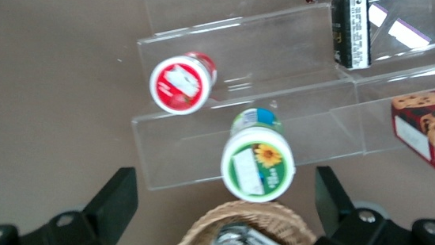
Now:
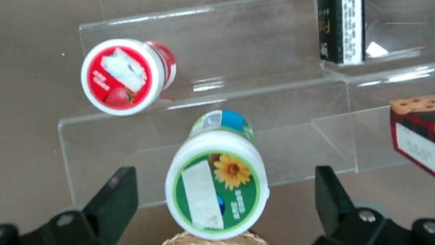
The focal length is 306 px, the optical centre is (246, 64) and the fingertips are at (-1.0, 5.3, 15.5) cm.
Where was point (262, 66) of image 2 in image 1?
[287, 68]
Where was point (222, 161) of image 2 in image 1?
[260, 148]
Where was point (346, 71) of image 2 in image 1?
[354, 74]
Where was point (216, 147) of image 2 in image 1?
[256, 139]
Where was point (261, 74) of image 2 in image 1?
[286, 75]
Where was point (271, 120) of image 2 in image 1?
[295, 114]
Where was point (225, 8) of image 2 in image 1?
[254, 21]
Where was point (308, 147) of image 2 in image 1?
[324, 136]
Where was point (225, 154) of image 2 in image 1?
[262, 143]
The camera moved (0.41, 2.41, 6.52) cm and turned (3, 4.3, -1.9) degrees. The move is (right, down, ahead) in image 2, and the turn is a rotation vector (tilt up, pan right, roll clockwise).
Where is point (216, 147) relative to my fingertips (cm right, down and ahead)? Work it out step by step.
In image 1: (256, 139)
Lens distortion: small
Corrected for the turn = (256, 139) rotated by (-3, -4.3, 1.9) degrees = (230, 156)
Disparity in x = 230 - 216 = 14 px
Pixels from centre = 230 - 246 = -16 px
Depth = (focal length × move right - pixels from centre × move ahead) / disparity = (306 × 0.41 - (-16) × 6.52) / 14 = (125.46 - (-104.32)) / 14 = 229.78 / 14 = 16.4 cm
Right of the camera = (x - centre x) × depth / focal length = (216 - 246) × 16.4 / 306 = -1.6 cm
Down from the camera = (y - centre y) × depth / focal length = (147 - 64) × 16.4 / 306 = 4.4 cm
From the fingertips = (right, down, depth) - fingertips = (-1.6, 4.4, 16.4) - (-1.0, 5.3, 15.5) = (-0.6, -0.9, 0.9) cm
Would closing now pinch that exact spot? maybe
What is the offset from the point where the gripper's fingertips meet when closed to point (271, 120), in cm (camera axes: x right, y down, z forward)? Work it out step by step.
In image 1: (295, 114)
Lens distortion: small, but the shift is too small to rely on once the turn is undone
Depth ≈ 24.4 cm
Right of the camera = (x - centre x) × depth / focal length = (271 - 246) × 24.4 / 306 = 2.0 cm
Down from the camera = (y - centre y) × depth / focal length = (120 - 64) × 24.4 / 306 = 4.5 cm
From the fingertips = (right, down, depth) - fingertips = (2.0, 4.5, 24.4) - (-1.0, 5.3, 15.5) = (3.0, -0.8, 8.9) cm
Would closing now pinch that exact spot? no
